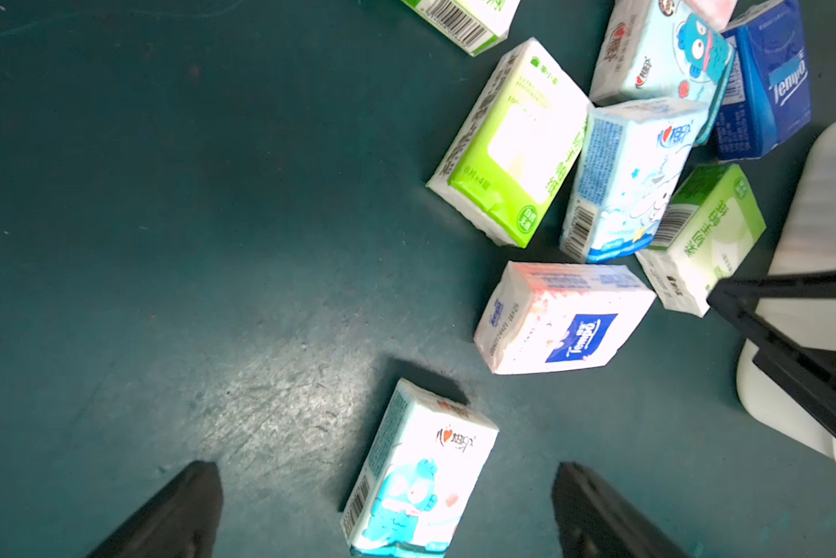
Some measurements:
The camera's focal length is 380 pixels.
(1) gripper needs to line up with the green packet located at [510, 157]. which way should it move sideways, left or right?
[A] right
[B] left
Solution: [A]
(2) Would moving right or moving left take the gripper away from the light blue cartoon packet located at [434, 438]?
[A] right
[B] left
Solution: [B]
(3) Would a 0.03 meters advance along the gripper axis move the fingertips beyond the level of the light blue cartoon packet located at [434, 438]?
[A] Yes
[B] No
Solution: [B]
(4) Which way, up or down in the image, would the green packet located at [510, 157] have to slide to end up at the light blue cartoon packet located at [434, 438]?
[A] down
[B] up
Solution: [A]
